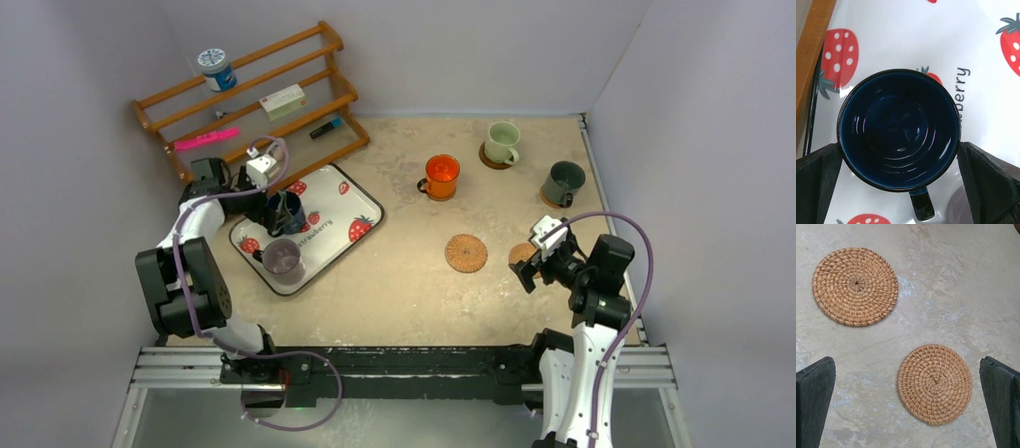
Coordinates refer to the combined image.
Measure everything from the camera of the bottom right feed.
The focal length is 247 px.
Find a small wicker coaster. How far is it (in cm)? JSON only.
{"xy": [934, 383], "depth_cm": 30.8}
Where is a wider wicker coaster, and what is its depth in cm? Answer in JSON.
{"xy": [855, 286], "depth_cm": 31.0}
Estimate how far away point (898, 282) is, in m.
0.332
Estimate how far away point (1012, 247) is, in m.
0.398
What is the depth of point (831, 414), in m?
0.275
